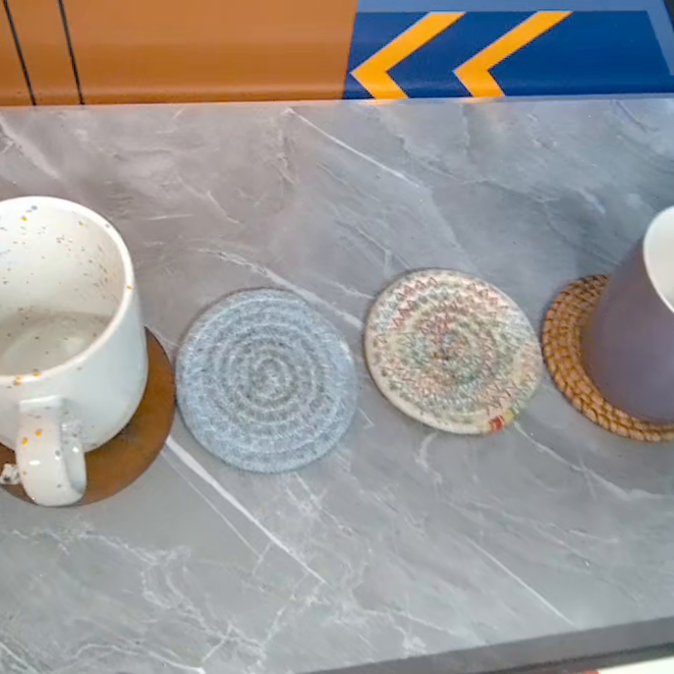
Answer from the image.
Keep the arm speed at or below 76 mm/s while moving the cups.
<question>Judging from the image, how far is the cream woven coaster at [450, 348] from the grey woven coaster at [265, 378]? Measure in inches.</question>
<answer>4.4</answer>
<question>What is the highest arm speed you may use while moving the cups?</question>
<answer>The highest arm speed I may use is 76 mm/s.</answer>
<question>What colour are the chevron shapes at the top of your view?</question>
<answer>The chevrons are yellow-orange.</answer>
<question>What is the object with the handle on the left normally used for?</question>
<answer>It is a mug, normally used for holding and drinking beverages.</answer>
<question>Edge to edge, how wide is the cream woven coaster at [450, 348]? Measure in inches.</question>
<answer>4.2</answer>
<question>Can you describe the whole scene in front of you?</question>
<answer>I see a grey marble-patterned surface with four round coasters set out in a row. A white speckled mug sits on the brown coaster at the left, and a purple cup with a pale inside sits on the woven tan coaster at the right. The two coasters in the middle are empty, and a brown area and a blue panel with chevrons are along the top.</answer>
